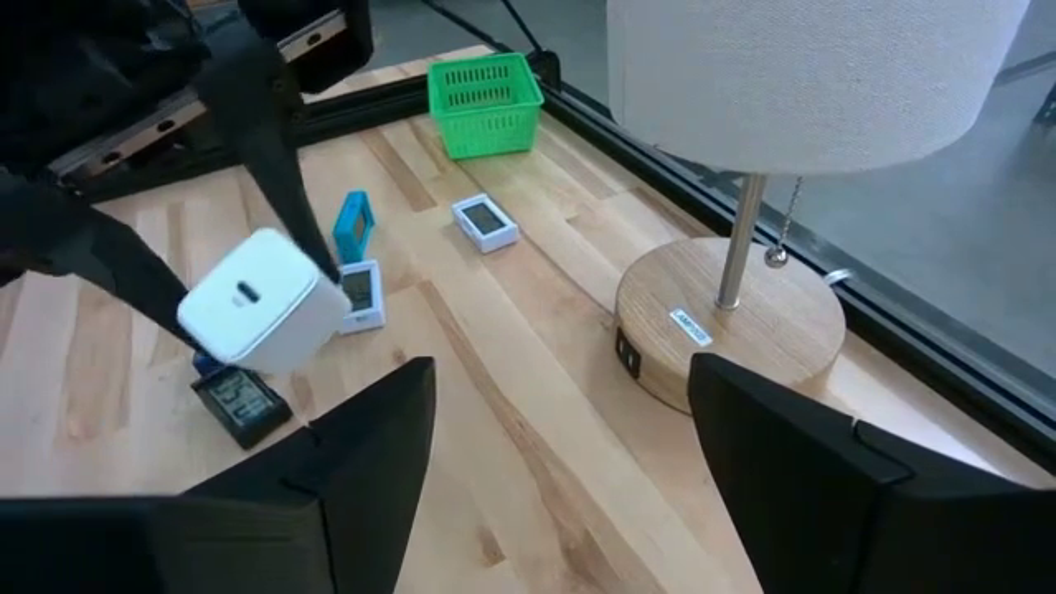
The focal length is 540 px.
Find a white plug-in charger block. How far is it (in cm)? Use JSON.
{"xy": [261, 312], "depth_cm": 15.9}
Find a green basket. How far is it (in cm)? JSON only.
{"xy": [479, 83], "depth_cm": 64.2}
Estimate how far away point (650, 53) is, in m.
0.202
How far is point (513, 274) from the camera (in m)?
0.427
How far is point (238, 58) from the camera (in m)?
0.165
